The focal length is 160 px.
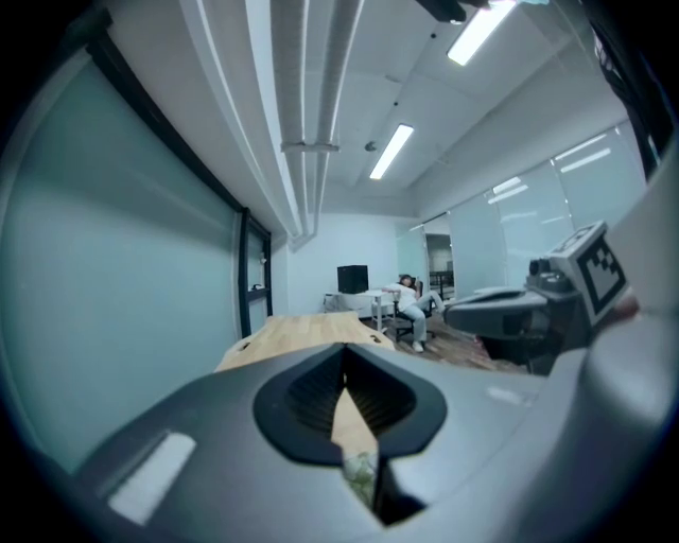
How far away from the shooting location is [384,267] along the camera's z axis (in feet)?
12.62

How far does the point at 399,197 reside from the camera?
4194mm

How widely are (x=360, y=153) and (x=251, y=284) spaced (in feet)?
10.15

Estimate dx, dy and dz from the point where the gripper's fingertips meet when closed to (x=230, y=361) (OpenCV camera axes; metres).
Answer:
(-0.475, 0.351, 0.422)

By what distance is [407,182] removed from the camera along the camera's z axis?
400.4 cm

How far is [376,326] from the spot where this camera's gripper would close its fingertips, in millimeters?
3246

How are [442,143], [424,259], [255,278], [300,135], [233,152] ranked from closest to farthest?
[233,152] < [300,135] < [255,278] < [442,143] < [424,259]

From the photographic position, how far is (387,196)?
162.29 inches

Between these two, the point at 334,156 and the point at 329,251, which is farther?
the point at 329,251

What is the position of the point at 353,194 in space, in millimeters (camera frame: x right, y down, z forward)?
(308, -1831, 3925)

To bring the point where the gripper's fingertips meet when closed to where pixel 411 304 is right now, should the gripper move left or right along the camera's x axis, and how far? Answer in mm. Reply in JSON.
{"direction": "right", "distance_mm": 1091}

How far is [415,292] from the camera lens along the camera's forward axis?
269.8 centimetres

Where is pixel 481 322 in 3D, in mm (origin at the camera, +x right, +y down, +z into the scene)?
(129, 54, 115)

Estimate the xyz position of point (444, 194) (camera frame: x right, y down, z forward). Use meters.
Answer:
(2.368, -1.641, 3.162)

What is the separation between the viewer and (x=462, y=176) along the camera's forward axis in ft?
8.40

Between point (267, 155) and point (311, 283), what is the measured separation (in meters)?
2.73

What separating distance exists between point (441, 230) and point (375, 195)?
1966mm

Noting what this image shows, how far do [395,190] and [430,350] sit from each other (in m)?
4.05

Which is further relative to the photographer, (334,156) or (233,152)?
(334,156)

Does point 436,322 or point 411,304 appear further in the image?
point 436,322

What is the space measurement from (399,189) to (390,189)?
28.8 cm

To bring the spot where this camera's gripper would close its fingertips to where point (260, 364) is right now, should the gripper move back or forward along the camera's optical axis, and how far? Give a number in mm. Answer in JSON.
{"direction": "back", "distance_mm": 42}

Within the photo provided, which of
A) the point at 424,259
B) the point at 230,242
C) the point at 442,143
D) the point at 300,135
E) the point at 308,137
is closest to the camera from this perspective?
the point at 300,135

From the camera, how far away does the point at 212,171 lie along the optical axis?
2.653 feet

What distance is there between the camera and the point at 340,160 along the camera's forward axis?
301.7 centimetres

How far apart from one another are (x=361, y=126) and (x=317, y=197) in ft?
5.39

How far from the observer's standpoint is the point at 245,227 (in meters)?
1.43
